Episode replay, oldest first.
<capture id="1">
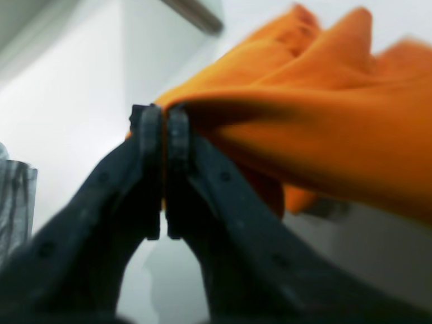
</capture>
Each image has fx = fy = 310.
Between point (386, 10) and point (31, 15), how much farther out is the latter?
About 35.6 cm.

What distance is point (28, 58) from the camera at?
Somewhere near 60.8 cm.

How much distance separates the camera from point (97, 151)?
About 41.0 cm.

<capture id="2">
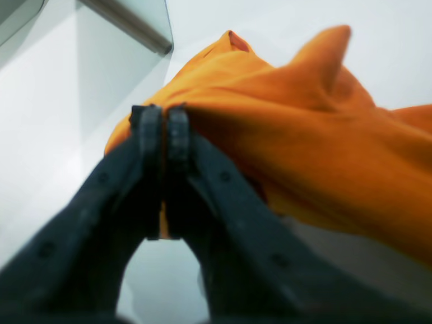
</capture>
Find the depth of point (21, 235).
I'd estimate 39.6 cm.

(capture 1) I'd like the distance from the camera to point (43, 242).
Somewhere near 6.1 cm.

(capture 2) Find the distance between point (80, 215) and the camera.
The depth is 6.9 cm.

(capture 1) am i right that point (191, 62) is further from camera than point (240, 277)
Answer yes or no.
yes

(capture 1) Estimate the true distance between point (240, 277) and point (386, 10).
Roughly 27.1 cm in a straight line.

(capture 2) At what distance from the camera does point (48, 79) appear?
Maybe 43.6 cm.

